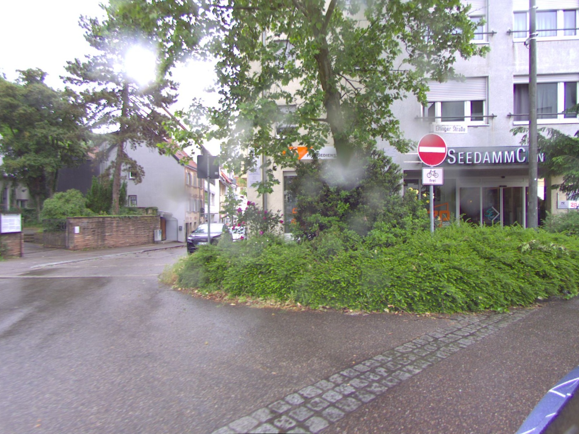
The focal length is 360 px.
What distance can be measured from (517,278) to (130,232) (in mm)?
25123

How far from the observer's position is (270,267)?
6.66 m

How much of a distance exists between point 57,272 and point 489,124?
1470 centimetres

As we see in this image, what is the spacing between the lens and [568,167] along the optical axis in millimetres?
9627

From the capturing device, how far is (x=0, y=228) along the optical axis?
1517cm

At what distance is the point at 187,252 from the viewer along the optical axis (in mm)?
9734

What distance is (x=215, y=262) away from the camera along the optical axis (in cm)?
744

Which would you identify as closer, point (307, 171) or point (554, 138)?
point (307, 171)

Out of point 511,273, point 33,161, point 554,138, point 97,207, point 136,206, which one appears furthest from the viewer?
point 136,206

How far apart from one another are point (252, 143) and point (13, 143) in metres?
25.6

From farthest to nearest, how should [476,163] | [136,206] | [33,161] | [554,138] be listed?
[136,206], [33,161], [476,163], [554,138]

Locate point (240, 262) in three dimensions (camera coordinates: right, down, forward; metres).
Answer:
(-0.97, 0.86, 7.07)

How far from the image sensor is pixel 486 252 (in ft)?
20.6

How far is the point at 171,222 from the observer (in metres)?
32.7

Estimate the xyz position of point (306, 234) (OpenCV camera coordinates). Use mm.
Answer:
(365, 366, 7846)

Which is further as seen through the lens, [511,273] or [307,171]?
[307,171]

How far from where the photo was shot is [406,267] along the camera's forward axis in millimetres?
5882

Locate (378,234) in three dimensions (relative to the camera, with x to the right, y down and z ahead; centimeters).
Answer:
(159, 29, 653)

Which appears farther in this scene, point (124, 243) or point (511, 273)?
point (124, 243)

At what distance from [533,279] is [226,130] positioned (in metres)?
6.27

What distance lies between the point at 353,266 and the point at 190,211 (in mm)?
30014

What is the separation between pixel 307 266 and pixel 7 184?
1278 inches

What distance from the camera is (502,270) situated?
6.11 meters
